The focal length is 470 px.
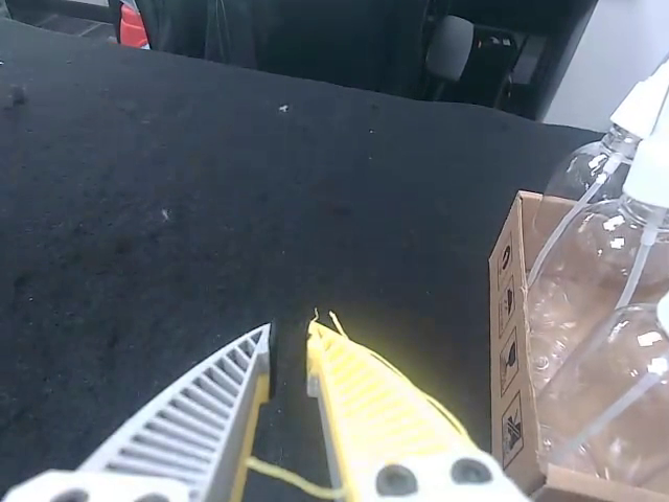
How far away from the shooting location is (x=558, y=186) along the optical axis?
0.233 meters

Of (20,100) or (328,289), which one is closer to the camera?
(328,289)

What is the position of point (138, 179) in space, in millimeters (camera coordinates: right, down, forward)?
(-124, -45, 323)

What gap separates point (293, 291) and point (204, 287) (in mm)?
49

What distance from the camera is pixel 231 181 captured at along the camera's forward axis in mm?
329

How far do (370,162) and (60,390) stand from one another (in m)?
0.246

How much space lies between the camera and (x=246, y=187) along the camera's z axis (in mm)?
326

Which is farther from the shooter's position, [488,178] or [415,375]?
[488,178]

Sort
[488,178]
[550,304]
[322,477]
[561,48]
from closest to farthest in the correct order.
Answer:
[322,477]
[550,304]
[488,178]
[561,48]

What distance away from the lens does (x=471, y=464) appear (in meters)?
0.079

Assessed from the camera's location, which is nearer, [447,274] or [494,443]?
[494,443]

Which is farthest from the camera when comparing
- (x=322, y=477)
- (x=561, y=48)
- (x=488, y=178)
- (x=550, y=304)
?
(x=561, y=48)

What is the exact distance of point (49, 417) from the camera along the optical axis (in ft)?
0.675

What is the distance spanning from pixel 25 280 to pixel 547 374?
0.899ft

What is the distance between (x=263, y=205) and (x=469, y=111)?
22.5 centimetres

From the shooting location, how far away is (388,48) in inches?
24.43

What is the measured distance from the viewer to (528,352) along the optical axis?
18.8 cm

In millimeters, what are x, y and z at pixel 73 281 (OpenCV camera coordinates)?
(-134, 19, 258)

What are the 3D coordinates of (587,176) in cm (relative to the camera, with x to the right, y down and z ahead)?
(11.9, -3.1, 21.4)

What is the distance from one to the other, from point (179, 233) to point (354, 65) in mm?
420

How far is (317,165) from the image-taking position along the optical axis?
0.350m

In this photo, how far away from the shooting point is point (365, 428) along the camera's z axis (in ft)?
0.305

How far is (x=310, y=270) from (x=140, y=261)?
97 millimetres
